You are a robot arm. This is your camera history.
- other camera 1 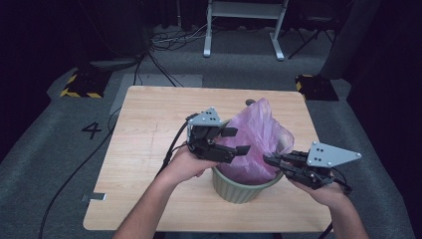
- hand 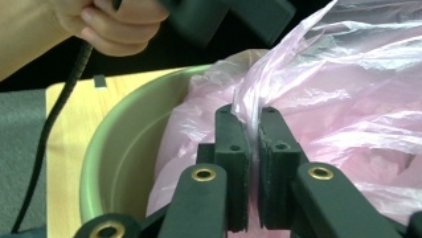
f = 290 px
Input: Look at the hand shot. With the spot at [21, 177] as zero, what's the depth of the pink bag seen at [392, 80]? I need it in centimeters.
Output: -104 cm
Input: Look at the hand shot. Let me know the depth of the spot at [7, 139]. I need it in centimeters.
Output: 133 cm
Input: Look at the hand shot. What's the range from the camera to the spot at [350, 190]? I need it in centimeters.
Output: 6 cm
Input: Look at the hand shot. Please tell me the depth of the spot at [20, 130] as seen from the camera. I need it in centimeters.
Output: 138 cm
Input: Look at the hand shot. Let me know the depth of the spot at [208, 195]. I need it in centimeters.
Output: 6 cm
